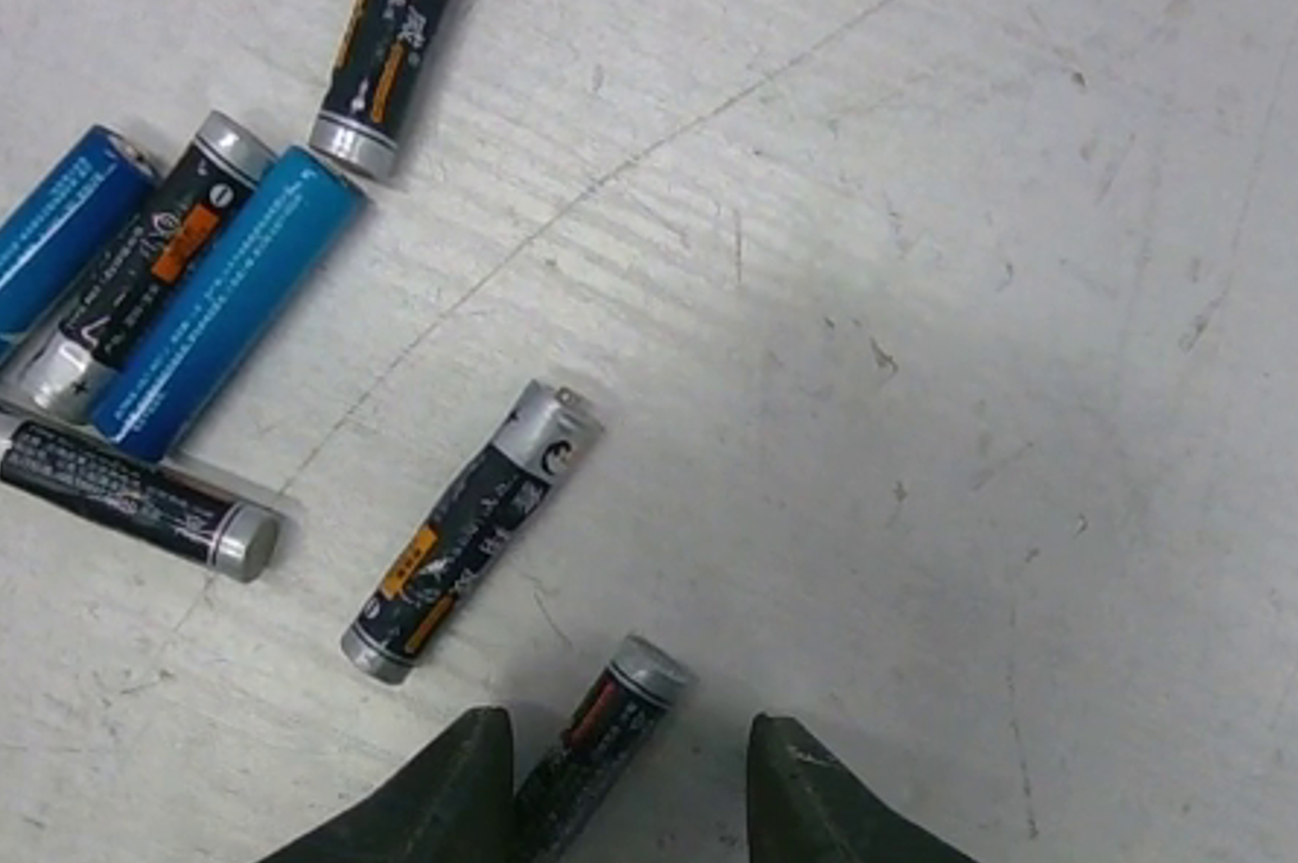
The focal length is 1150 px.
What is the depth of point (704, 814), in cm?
15.3
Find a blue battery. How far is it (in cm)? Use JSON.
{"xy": [21, 272], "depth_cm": 13.8}
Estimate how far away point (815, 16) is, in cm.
13.6
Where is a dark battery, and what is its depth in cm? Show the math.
Location: (138, 272)
Edge pixels: (39, 409), (245, 130)
Size in pixels = sqrt((245 - 39)^2 + (409 - 130)^2) = 347 px
Physical size ≈ 4.3 cm
Depth = focal length * physical size / size in pixels = 1150 * 4.3 / 347 = 14.3 cm
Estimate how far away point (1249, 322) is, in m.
0.138
